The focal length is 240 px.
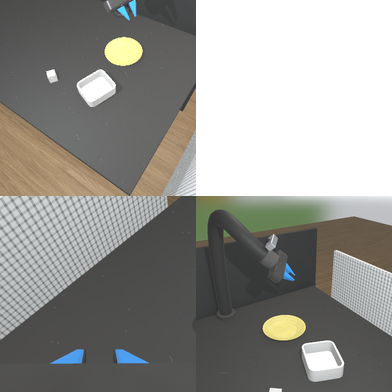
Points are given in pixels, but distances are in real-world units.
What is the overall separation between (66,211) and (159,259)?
0.928 ft

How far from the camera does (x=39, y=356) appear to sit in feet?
1.549

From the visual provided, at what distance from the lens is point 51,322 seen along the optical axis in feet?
1.680

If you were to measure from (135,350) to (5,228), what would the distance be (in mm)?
405

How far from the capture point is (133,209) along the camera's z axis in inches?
30.44

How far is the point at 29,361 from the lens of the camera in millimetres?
472

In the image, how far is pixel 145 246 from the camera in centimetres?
56.3

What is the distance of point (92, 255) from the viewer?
2.538ft

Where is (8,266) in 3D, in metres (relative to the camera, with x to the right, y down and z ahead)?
(-0.232, -0.071, 0.617)

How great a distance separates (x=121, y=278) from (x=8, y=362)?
0.295 m

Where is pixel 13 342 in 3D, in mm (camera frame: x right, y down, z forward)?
(-179, 104, 511)

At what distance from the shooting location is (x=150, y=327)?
1.432ft

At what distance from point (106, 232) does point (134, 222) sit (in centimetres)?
12.0

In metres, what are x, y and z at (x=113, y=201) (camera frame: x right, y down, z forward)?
(0.045, -0.275, 0.706)

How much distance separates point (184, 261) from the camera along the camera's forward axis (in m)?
0.502

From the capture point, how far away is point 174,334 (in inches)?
16.36
